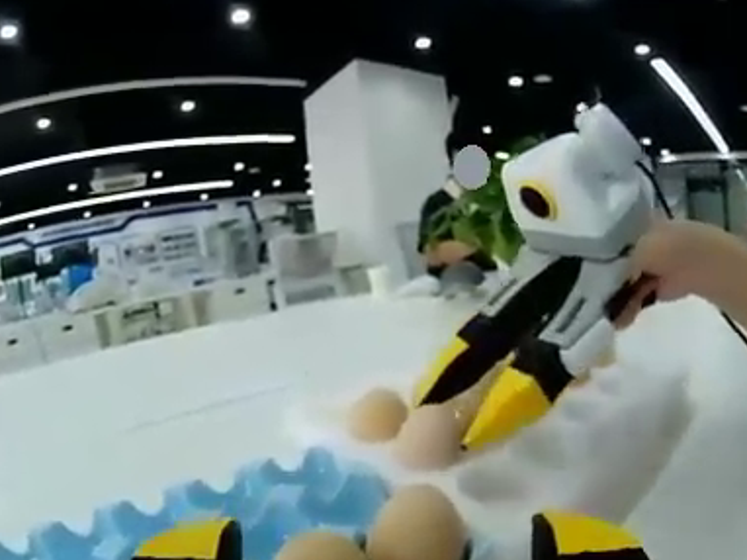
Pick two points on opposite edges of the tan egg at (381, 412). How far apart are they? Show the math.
Real span ~ 4.2 cm
Endpoints: (356, 438), (399, 395)
Span in pixels = sqrt((399 - 356)**2 + (438 - 395)**2) = 61 px
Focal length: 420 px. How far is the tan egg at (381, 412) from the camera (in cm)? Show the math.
Depth = focal length * real span / span in pixels = 420 * 4.2 / 61 = 28.9 cm
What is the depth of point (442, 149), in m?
3.690
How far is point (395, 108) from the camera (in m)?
3.400
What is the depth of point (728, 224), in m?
3.975
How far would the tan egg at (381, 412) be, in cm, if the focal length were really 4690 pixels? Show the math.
Depth = focal length * real span / span in pixels = 4690 * 4.2 / 61 = 322.9 cm
